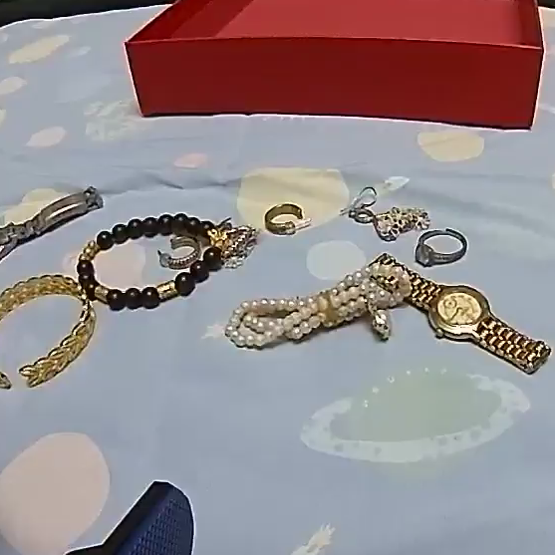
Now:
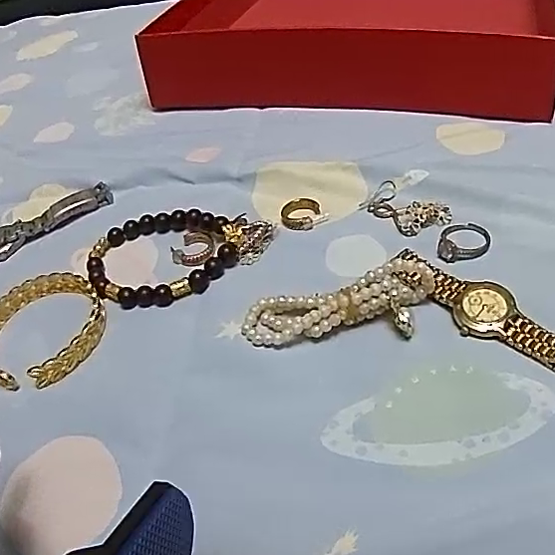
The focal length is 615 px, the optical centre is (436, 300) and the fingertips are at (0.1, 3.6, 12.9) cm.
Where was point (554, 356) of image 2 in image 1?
[525, 358]
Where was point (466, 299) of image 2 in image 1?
[441, 302]
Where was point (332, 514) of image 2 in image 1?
[311, 510]
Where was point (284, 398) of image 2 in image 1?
[265, 397]
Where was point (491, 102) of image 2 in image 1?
[472, 109]
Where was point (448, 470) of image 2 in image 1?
[421, 467]
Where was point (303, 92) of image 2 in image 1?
[288, 99]
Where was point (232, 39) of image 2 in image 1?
[220, 46]
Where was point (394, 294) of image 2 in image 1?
[371, 297]
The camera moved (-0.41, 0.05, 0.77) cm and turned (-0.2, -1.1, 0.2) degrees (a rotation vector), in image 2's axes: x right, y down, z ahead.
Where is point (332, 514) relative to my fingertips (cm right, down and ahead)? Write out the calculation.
Match in image 1: (311, 510)
Lens distortion: too large to triangulate
Estimated depth ≈ 16.6 cm
Right of the camera ≈ -3.0 cm
Down from the camera ≈ 6.1 cm
Offset = (right, down, depth) - fingertips = (-3.0, 6.1, 16.6) - (0.1, 3.6, 12.9) = (-3.1, 2.5, 3.7) cm
Between the fingers? no
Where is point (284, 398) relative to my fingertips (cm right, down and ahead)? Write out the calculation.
Match in image 1: (265, 397)
Lens distortion: small
With the camera's turn undone = (265, 397) rotated by (0.2, 1.1, -0.2) degrees = (278, 395)
Disparity in x = 278 - 284 = -6 px, too small to triangulate
Estimated depth ≈ 19.4 cm
Right of the camera ≈ -5.0 cm
Down from the camera ≈ 3.2 cm
Offset = (right, down, depth) - fingertips = (-5.0, 3.2, 19.4) - (0.1, 3.6, 12.9) = (-5.1, -0.4, 6.5) cm
Between the fingers? no
